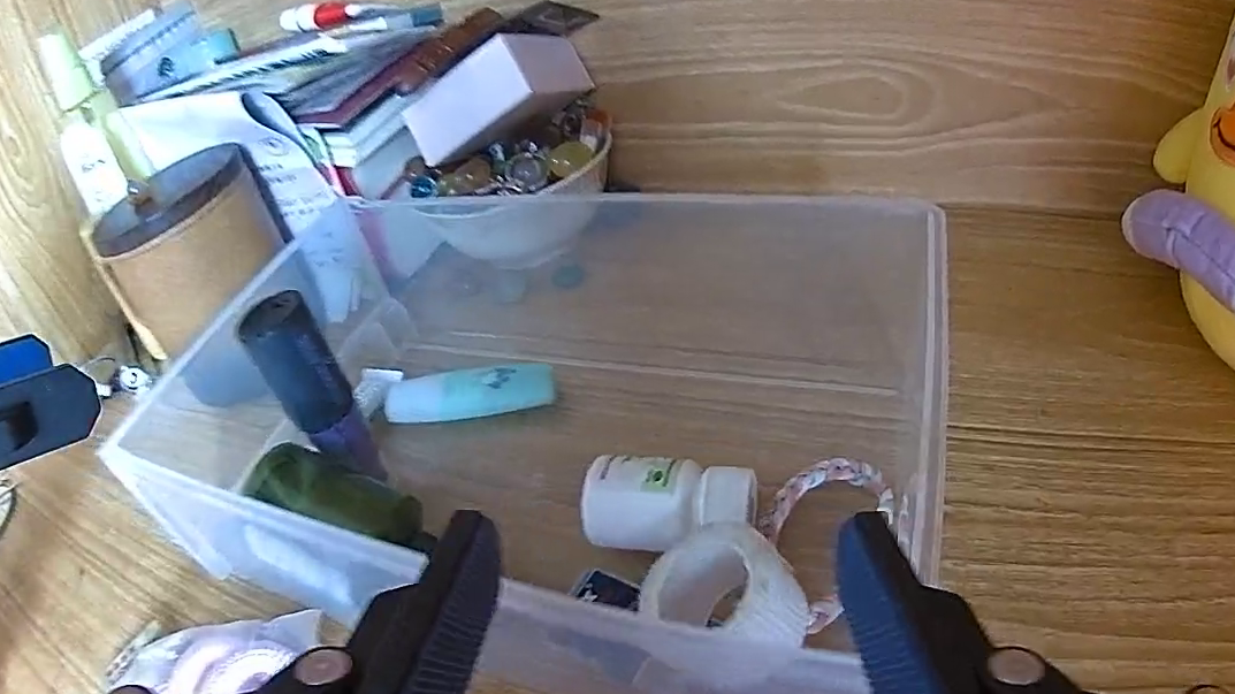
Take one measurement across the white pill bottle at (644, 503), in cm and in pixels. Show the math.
Actual size ≈ 5.1 cm
Edges: (582, 501), (754, 508)
Size in pixels = √((754 − 582)² + (508 − 501)²) = 172 px
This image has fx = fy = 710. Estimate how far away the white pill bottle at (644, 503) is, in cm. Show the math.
Distance from the camera = focal length × actual size / size in pixels = 710 × 5.1 / 172 = 21.1 cm
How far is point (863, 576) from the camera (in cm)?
9.9
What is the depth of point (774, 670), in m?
0.124
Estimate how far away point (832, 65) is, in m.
0.323
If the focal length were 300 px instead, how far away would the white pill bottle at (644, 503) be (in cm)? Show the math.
Distance from the camera = focal length × actual size / size in pixels = 300 × 5.1 / 172 = 8.9 cm
